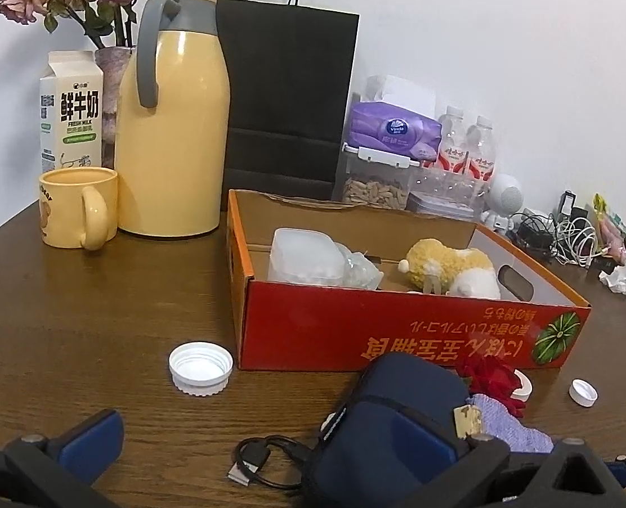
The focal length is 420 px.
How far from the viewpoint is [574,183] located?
83.9 cm

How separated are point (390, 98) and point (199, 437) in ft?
1.92

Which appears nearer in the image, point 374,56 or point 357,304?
point 357,304

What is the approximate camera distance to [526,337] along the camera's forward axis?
0.33m

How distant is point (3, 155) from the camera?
24.67 inches

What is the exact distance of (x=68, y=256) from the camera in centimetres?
39.9

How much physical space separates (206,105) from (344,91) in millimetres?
224

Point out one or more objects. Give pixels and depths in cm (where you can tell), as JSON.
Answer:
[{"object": "red cardboard box", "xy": [401, 327], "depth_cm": 29.2}, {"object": "black USB cable", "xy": [260, 459]}, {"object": "yellow thermos", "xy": [173, 130], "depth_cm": 44.1}, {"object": "navy pouch", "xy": [379, 427], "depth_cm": 20.2}, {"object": "plastic container", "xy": [305, 254], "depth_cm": 28.2}, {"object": "plush toy", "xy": [452, 267], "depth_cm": 43.8}]

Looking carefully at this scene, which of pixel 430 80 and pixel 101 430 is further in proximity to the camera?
pixel 430 80

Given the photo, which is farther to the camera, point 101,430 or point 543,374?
point 543,374

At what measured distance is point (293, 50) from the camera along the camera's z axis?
564mm

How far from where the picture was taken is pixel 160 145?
443mm

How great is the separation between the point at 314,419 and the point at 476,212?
640mm

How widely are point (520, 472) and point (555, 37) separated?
0.94 metres

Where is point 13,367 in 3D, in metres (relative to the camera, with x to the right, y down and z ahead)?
(-0.207, 0.074, 0.231)

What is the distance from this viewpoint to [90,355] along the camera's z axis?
0.862 feet

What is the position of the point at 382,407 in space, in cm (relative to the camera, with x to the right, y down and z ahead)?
(3.9, 8.2, 21.6)

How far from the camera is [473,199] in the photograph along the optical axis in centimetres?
76.0
